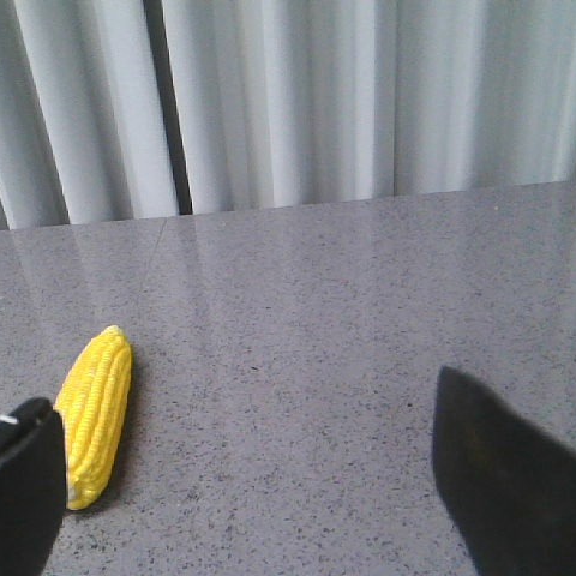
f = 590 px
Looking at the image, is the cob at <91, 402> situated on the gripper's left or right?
Left
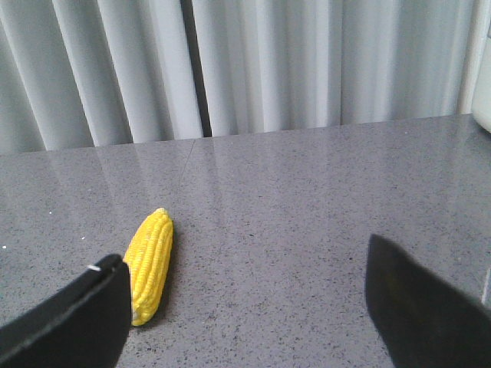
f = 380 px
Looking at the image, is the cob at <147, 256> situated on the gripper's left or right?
Left
